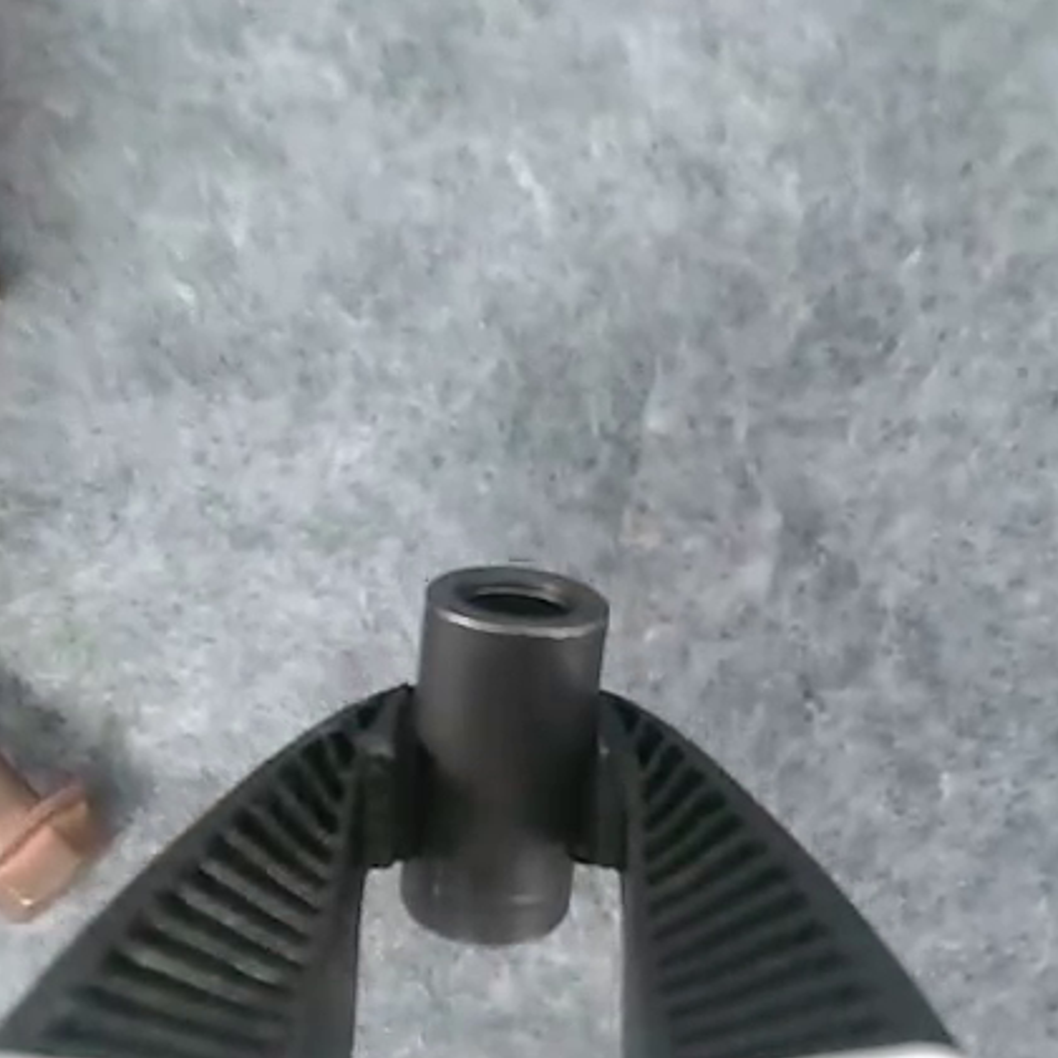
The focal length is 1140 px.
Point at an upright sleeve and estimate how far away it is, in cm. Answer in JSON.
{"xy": [505, 656], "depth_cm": 11.5}
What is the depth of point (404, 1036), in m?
0.16
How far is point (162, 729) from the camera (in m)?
0.16
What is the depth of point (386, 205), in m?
0.15
